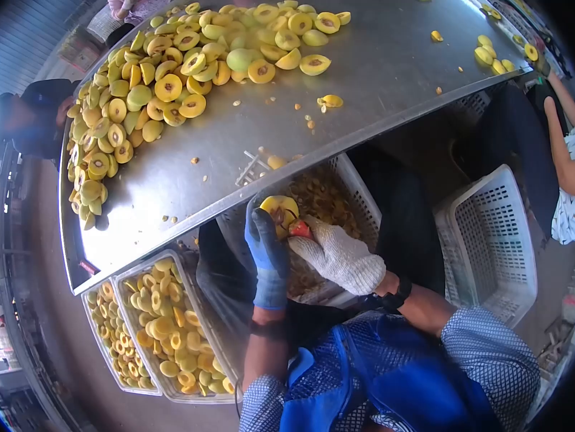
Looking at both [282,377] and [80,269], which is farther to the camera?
[80,269]

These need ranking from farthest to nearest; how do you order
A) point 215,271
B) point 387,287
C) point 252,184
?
point 215,271 → point 252,184 → point 387,287

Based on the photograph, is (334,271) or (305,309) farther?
(305,309)

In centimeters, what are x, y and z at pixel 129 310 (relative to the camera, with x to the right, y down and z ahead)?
(-56.6, 35.1, 59.5)

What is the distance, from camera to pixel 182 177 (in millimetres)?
440

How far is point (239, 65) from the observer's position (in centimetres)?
40.4

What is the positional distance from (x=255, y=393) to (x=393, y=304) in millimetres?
259

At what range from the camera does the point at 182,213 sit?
1.402 feet

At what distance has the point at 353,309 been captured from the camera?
44.3 centimetres

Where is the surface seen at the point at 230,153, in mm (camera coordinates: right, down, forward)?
(-115, -128, 426)

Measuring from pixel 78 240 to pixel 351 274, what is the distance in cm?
83.5

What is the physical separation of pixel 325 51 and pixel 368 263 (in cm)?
51.4

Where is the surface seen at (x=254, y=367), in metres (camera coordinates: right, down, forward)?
(-0.048, 0.246, 0.293)

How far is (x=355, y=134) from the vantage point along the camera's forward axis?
0.340m

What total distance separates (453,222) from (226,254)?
0.573 meters

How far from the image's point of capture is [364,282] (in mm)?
279

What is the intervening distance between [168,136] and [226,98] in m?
0.174

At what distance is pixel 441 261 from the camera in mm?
375

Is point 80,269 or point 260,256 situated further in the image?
point 80,269

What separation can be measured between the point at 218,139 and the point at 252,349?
16.28 inches

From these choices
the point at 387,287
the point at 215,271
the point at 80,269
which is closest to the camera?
the point at 387,287

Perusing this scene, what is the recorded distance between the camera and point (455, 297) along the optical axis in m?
0.565

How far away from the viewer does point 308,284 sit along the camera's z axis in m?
0.745
